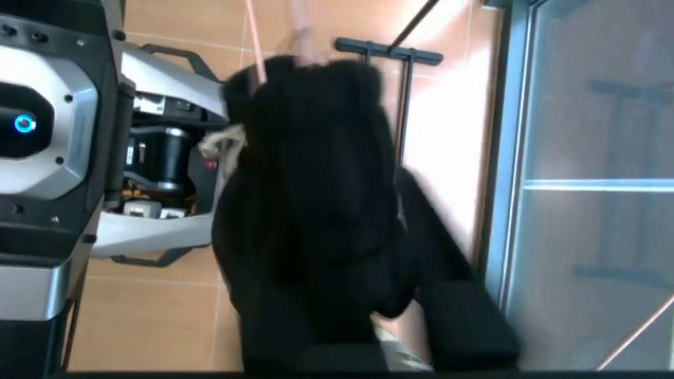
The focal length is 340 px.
[request] Determine whether point column 662, row 89 is positioned at a distance of less than 180 cm from the camera.
[reply] Yes
[request] Determine whether point column 178, row 42 is positioned at a distance of less than 200 cm from the camera.
[reply] Yes
[request] Determine whether point column 171, row 284 is positioned at a distance of less than 82 cm from the camera.
[reply] No
[request] Determine whether point column 585, row 354 is positioned at a distance of less than 40 cm from the camera.
[reply] No
